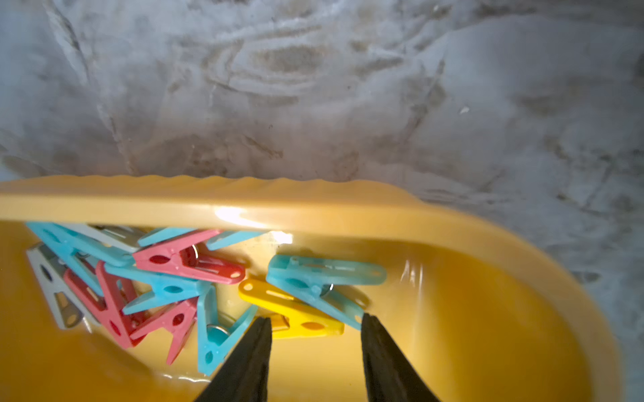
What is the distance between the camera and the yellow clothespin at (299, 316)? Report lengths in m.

0.117 m.

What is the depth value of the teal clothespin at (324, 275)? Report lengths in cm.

The camera is 10.7 cm from the teal clothespin at (324, 275).

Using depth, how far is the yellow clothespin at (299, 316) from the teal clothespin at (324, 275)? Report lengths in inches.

Somewhere around 1.1 in.

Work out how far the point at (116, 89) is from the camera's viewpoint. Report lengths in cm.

Its depth is about 10.6 cm.

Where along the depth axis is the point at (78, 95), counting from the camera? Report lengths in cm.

That's 10.9 cm.

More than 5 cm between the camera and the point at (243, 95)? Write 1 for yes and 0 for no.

1

